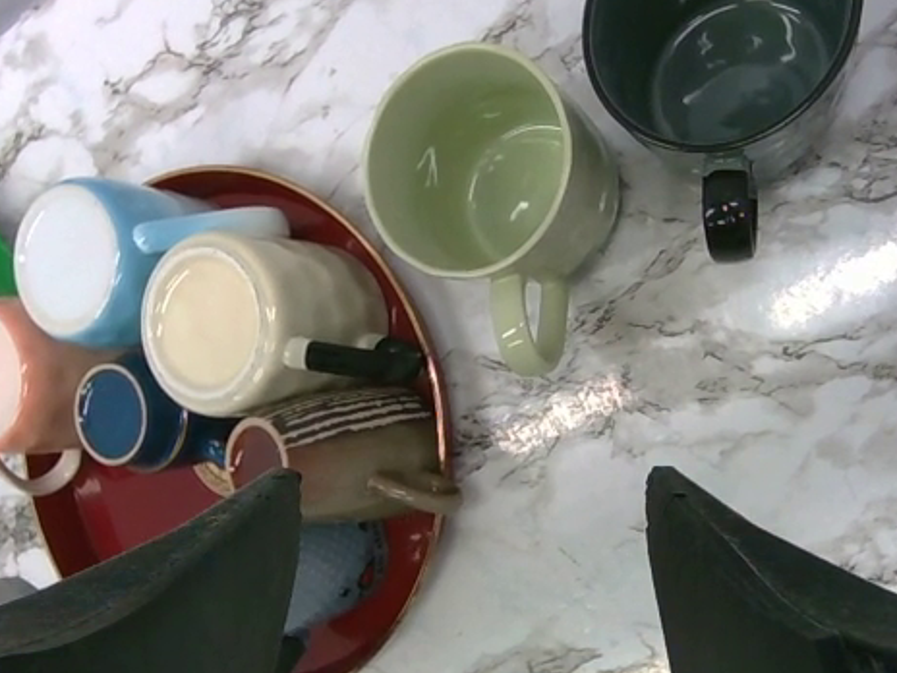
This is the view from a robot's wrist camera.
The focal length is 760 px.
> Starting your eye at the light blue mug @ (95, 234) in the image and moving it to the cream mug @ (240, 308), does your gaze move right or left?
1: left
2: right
2
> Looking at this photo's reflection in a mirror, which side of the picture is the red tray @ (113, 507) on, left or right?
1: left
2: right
2
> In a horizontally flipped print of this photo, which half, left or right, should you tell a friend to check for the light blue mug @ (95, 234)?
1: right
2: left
1
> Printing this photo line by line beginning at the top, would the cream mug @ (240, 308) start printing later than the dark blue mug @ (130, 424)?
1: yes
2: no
2
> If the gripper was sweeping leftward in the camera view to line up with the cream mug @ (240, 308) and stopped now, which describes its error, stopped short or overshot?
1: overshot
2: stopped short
2
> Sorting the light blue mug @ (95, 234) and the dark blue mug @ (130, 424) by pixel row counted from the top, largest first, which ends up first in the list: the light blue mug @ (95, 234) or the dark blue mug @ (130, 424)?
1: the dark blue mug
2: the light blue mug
1
